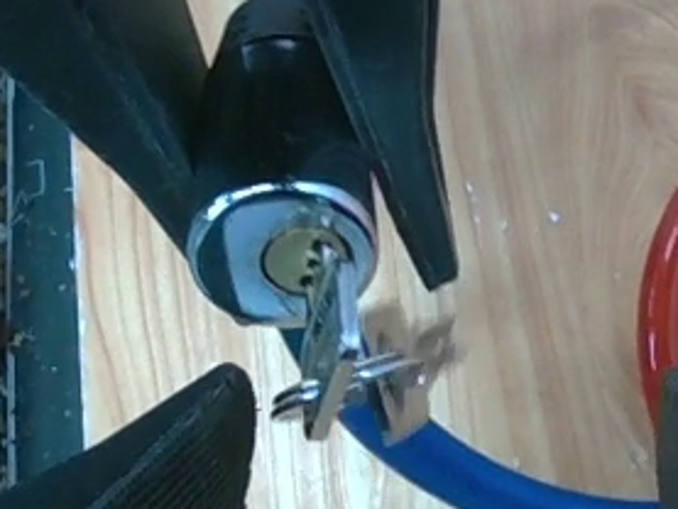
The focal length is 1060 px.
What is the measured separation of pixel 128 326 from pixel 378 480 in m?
0.09

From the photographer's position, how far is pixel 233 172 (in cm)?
13.8

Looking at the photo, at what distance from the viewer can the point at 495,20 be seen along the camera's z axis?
1.041ft

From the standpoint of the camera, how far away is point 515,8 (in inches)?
12.50

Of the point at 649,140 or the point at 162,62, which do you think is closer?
the point at 162,62

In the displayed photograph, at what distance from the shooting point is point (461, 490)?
23.3cm

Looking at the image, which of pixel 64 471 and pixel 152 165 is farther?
pixel 152 165

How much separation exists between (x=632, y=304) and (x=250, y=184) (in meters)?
0.16

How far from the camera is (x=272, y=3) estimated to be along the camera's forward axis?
0.17 m

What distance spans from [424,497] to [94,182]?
0.14 meters

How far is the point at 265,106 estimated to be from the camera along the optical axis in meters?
0.15

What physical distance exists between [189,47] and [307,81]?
0.02 meters

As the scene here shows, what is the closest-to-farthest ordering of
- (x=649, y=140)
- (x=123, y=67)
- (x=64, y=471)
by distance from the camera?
(x=64, y=471)
(x=123, y=67)
(x=649, y=140)

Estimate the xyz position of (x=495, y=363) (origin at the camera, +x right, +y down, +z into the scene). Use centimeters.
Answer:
(4.2, 2.9, 27.6)

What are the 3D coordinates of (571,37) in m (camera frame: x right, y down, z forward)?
(0.070, -0.065, 0.308)

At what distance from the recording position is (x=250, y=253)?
5.43 inches

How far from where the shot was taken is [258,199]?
0.441 ft

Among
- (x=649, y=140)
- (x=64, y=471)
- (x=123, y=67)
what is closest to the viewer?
(x=64, y=471)

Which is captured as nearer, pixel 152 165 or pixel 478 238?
pixel 152 165

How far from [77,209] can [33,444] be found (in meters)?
0.07

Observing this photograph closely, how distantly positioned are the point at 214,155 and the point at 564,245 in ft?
0.53

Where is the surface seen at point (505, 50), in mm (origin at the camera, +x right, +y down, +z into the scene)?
(51, -61, 313)

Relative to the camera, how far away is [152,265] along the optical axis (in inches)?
12.45
